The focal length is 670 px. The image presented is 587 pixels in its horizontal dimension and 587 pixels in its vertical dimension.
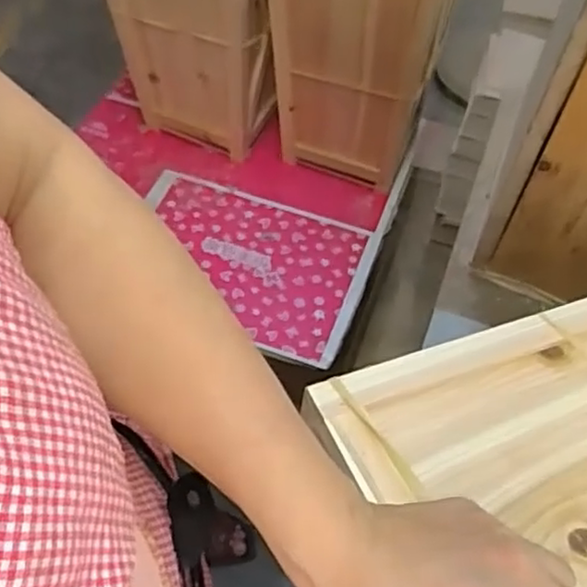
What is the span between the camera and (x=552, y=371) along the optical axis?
45.2cm

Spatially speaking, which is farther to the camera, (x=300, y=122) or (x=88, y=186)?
(x=300, y=122)

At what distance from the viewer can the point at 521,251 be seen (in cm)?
74.5

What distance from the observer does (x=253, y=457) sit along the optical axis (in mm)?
284

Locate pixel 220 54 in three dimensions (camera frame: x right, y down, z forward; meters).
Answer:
(-0.112, -0.371, 1.031)

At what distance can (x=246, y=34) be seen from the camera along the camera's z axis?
3.287 feet

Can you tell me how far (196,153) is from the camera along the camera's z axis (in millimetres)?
1209

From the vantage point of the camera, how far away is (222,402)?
11.27 inches

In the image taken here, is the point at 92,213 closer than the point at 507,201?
Yes

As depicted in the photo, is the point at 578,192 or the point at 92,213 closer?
the point at 92,213

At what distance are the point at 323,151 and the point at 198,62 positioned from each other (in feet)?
0.82

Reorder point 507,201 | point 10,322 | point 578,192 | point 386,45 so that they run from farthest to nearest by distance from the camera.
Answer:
point 386,45
point 507,201
point 578,192
point 10,322

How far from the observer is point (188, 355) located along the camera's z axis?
0.941 ft

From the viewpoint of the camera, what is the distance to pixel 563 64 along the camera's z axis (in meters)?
0.55

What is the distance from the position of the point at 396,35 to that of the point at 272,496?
2.574 ft

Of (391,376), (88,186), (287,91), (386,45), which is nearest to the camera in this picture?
(88,186)

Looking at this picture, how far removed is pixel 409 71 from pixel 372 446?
69.9 cm

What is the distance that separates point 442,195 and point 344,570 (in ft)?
3.58

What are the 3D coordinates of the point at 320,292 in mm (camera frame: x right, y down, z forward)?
(44, -2, 1075)

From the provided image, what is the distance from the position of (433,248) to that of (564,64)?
0.89 m

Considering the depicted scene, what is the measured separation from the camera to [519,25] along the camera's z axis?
1.18 meters

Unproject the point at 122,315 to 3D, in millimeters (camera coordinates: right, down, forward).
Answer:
(-72, 9, 284)

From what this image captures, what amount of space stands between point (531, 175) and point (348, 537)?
0.47m
